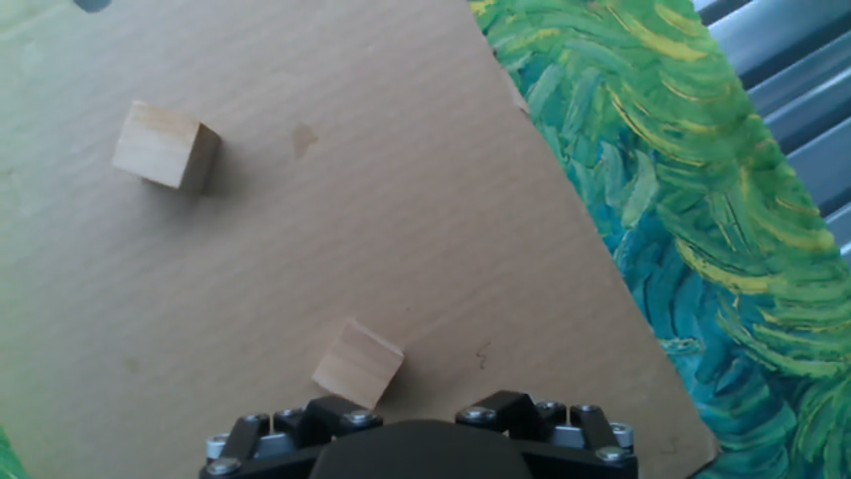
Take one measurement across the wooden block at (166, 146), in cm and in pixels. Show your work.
Real size ≈ 3.1 cm
Edge pixels: (153, 181), (179, 113)
Size in the image = √((179 − 153)² + (181 − 113)²) = 73 px
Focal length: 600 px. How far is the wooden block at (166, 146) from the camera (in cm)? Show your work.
Distance = focal length × real size ÷ size in the image = 600 × 3.1 ÷ 73 = 25.5 cm
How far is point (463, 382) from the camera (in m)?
0.291
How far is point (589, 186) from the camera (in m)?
0.306
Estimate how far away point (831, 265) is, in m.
0.314
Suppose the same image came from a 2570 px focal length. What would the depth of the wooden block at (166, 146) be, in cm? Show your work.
Distance = focal length × real size ÷ size in the image = 2570 × 3.1 ÷ 73 = 109.1 cm
